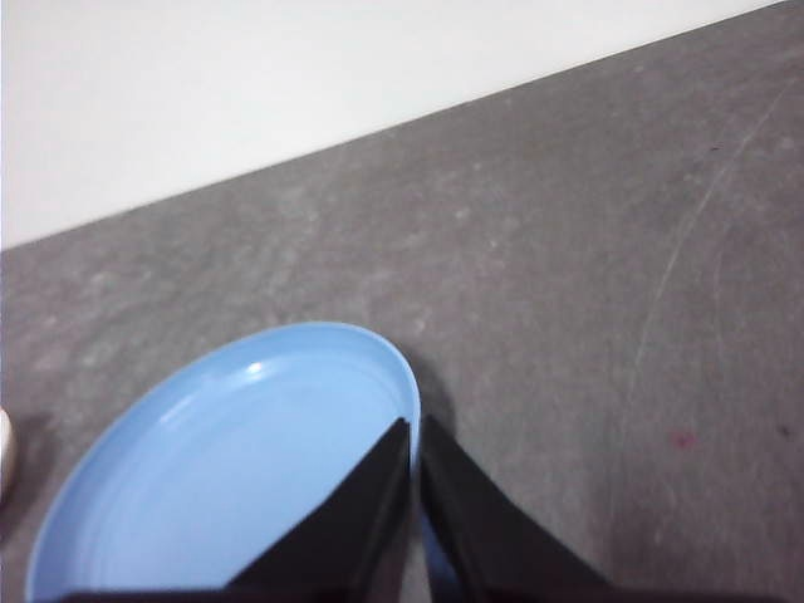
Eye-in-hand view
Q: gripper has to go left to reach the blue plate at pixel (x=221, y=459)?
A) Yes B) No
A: A) Yes
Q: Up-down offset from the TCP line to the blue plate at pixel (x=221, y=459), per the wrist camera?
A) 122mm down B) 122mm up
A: A) 122mm down
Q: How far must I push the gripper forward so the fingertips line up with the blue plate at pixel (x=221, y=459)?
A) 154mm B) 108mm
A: A) 154mm
